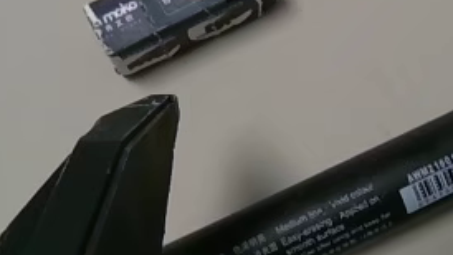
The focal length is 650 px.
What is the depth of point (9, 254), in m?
0.079
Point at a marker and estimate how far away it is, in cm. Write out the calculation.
Position in the image: (343, 216)
Endpoints: (319, 173), (356, 247)
Size in the image = √((356 - 319)² + (247 - 173)²) = 83 px
Actual size ≈ 1.8 cm
Depth = focal length × actual size / size in the image = 650 × 1.8 / 83 = 14.1 cm
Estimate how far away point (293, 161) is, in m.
0.156
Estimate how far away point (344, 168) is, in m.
0.144
